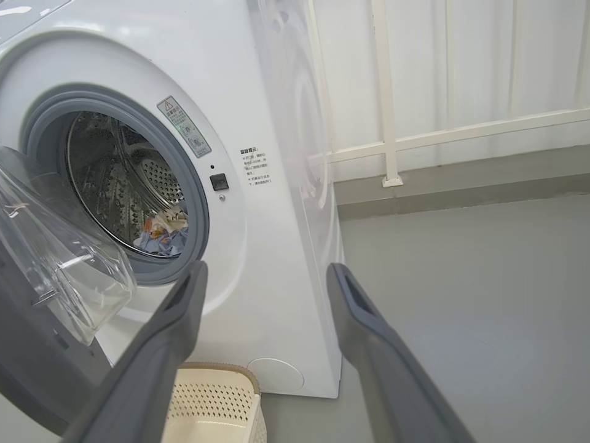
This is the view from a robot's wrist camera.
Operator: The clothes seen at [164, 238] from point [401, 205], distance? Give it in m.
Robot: 0.845 meters.
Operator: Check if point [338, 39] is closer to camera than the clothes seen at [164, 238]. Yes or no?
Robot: No.
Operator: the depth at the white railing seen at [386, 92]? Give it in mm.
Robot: 1014 millimeters.
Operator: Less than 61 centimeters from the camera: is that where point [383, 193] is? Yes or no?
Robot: No.
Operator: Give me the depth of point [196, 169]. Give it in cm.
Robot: 39.2 centimeters.
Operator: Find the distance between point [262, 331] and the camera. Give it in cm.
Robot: 48.2 centimeters.
